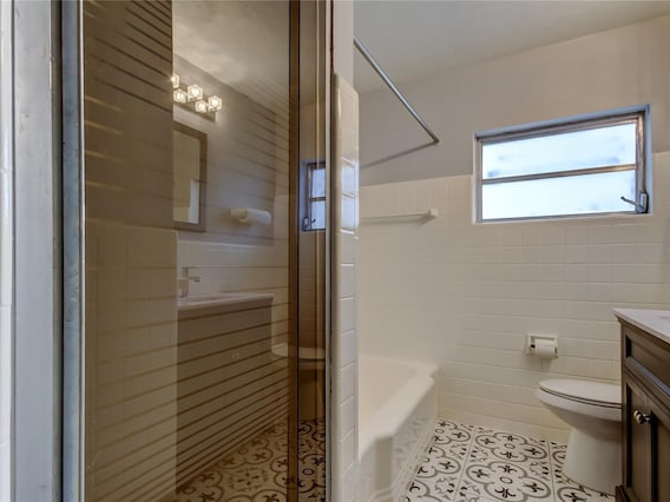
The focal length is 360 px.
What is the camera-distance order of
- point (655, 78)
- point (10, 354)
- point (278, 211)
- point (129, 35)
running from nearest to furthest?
point (10, 354) → point (129, 35) → point (278, 211) → point (655, 78)

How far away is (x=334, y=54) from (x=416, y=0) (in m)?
1.17

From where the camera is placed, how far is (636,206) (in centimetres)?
206

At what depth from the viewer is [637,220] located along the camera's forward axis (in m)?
1.99

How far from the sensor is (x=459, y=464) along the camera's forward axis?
1.92 metres

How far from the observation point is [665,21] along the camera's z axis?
196 cm

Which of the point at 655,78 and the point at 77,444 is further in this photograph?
the point at 655,78

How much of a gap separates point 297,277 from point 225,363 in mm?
300

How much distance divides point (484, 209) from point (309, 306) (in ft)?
6.13

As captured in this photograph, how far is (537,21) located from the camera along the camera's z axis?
2045mm

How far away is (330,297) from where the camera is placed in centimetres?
107

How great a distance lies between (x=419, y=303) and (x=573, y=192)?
1186 mm

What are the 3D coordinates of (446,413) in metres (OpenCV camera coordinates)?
(0.75, 1.09, 2.43)

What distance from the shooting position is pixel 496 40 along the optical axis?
2206 mm

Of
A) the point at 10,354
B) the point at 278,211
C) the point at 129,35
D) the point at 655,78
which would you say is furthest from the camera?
the point at 655,78

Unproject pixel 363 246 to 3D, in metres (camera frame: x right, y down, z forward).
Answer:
(0.22, -0.03, 2.73)

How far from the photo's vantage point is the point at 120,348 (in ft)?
2.26

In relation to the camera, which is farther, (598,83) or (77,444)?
(598,83)

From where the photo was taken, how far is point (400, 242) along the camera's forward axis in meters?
2.61

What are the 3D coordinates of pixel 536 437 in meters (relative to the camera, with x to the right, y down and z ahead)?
(1.21, 1.13, 2.19)

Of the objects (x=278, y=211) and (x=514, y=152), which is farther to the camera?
(x=514, y=152)

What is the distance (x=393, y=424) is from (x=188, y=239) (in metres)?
1.21

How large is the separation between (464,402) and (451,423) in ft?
0.54
